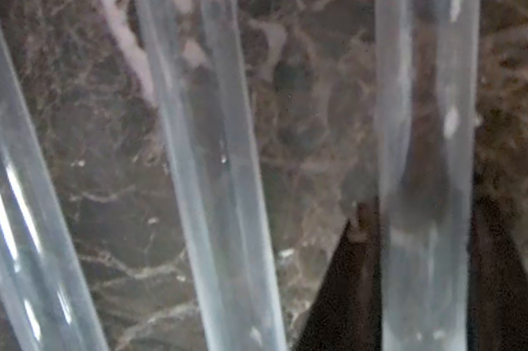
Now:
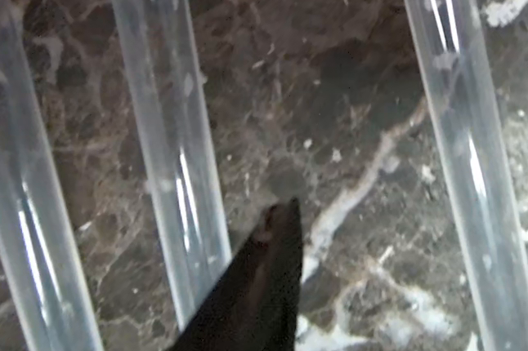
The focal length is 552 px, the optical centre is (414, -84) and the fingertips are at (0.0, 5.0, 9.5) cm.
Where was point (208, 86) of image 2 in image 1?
[481, 130]
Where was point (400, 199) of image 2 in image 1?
out of view
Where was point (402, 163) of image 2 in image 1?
out of view
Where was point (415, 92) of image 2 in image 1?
out of view
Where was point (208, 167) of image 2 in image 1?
[458, 229]
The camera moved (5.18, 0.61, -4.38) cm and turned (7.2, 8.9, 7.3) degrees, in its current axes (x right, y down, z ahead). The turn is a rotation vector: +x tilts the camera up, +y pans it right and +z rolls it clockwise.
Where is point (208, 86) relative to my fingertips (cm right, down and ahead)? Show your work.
In image 1: (481, 130)
Lens distortion: small
Corrected for the turn = (481, 130) rotated by (-7.2, -8.9, -7.3) degrees = (429, 206)
Disparity in x = 429 - 208 = 221 px
Pixels from centre = 429 - 414 = 15 px
Depth = (focal length * move right - pixels from centre * move ahead) / disparity = (552 * 5.18 - 15 * (-4.38)) / 221 = (2859.36 - (-65.7)) / 221 = 2925.06 / 221 = 13.2 cm
Right of the camera ~ -5.0 cm
Down from the camera ~ 3.8 cm
From the fingertips = (right, down, depth) - fingertips = (-5.0, 3.8, 13.2) - (0.0, 5.0, 9.5) = (-5.0, -1.2, 3.7) cm
Between the fingers? no
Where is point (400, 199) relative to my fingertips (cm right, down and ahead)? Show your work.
In image 1: out of view, so can't triangulate
Estimated depth ~ 13.4 cm
Right of the camera ~ -0.3 cm
Down from the camera ~ 6.5 cm
From the fingertips = (right, down, depth) - fingertips = (-0.3, 6.5, 13.4) - (0.0, 5.0, 9.5) = (-0.3, 1.5, 3.9) cm
Between the fingers? no
